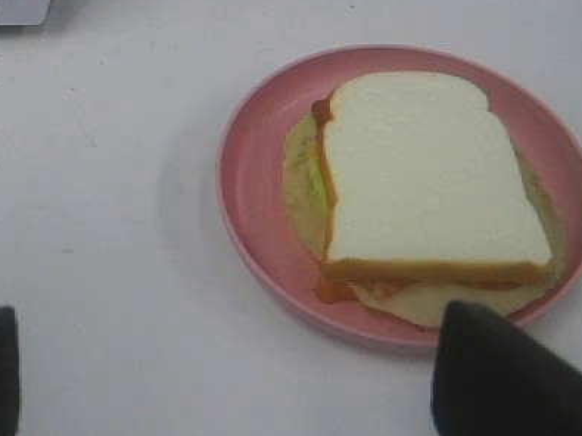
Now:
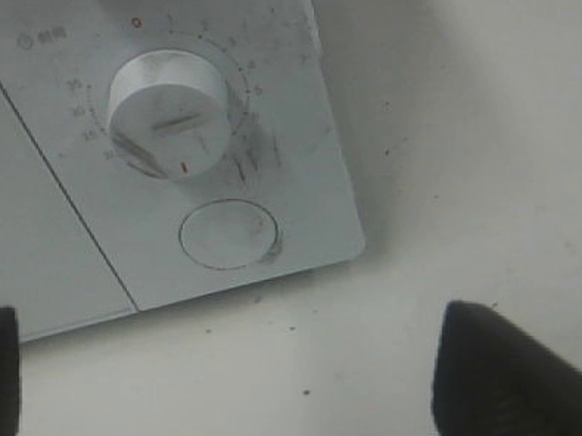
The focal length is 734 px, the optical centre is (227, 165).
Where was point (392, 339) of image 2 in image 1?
[47, 68]
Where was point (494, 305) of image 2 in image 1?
[103, 63]
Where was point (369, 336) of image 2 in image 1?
[36, 65]
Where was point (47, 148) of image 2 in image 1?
out of view
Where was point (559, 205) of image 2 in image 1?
[160, 26]
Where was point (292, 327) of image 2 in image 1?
[0, 55]
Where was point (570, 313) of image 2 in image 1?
[134, 72]
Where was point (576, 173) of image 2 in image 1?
[178, 13]
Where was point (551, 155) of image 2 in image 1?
[172, 1]
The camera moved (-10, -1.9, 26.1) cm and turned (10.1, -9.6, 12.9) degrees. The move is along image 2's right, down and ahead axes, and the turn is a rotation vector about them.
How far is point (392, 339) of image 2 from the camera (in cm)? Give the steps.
Same point in image 1: (47, 68)
Lens distortion: small
Corrected for the turn = (47, 68) rotated by (-10.1, 9.6, -12.9) degrees = (171, 226)
Disparity in x = 171 - 392 = -221 px
Pixels from centre = 171 - 227 = -56 px
Depth = (focal length × move right - pixels from centre × move ahead) / disparity = (734 × (-10) - (-56) × 26.1) / (-221) = (-7340 - (-1461.6)) / (-221) = -5878.4 / (-221) = 26.6 cm
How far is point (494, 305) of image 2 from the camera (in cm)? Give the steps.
Same point in image 1: (103, 63)
Lens distortion: small
Corrected for the turn = (103, 63) rotated by (-10.1, 9.6, -12.9) degrees = (222, 209)
Disparity in x = 222 - 494 = -272 px
Pixels from centre = 222 - 227 = -5 px
Depth = (focal length × move right - pixels from centre × move ahead) / disparity = (734 × (-10) - (-5) × 26.1) / (-272) = (-7340 - (-130.5)) / (-272) = -7209.5 / (-272) = 26.5 cm
